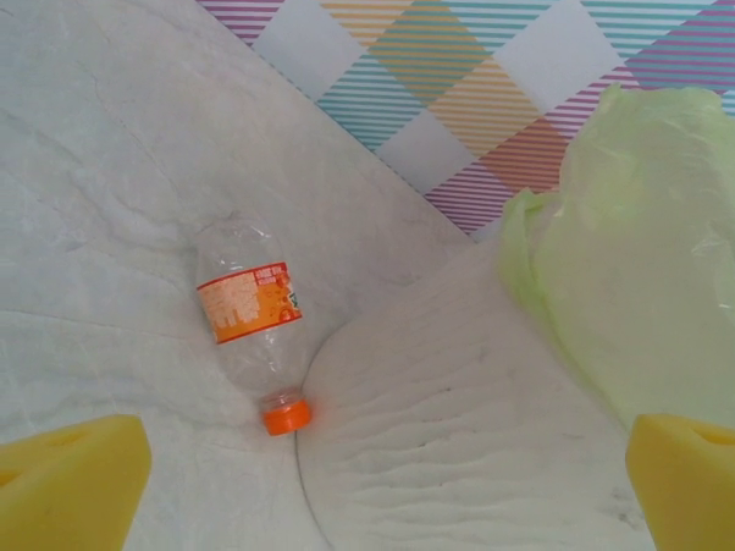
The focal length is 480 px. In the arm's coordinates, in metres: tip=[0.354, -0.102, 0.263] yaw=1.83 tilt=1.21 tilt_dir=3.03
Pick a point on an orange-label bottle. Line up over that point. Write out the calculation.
Orange-label bottle: at (250, 301)
Where the gripper would land: (48, 532)
Offset right in the picture ≈ 0.059 m
Offset up in the picture ≈ 0.131 m
Picture right, in the arm's axes = (cos(yaw), sin(yaw)) = (cos(1.83), sin(1.83)) = (-0.256, 0.967)
Picture up, in the arm's axes = (-sin(yaw), cos(yaw)) = (-0.967, -0.256)
Move = offset right × picture right + offset up × picture up = 0.059 × (-0.256, 0.967) + 0.131 × (-0.967, -0.256) = (-0.142, 0.024) m
New position = tip + move = (0.354, -0.102) + (-0.142, 0.024) = (0.212, -0.078) m
Length of the move = √((-0.142)² + 0.024²) = 0.144 m
Lined up to begin with (within 0.02 m)? 0.144 ≥ 0.02, so no
